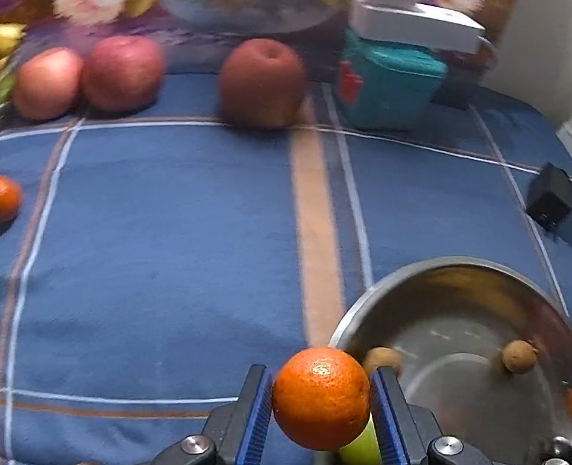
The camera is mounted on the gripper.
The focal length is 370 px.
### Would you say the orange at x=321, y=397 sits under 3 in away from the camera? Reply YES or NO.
NO

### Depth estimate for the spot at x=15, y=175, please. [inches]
10 in

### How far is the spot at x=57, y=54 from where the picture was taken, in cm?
27 cm

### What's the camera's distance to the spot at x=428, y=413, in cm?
9 cm

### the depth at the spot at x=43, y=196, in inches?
10 in

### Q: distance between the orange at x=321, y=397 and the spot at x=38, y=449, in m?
0.18 m

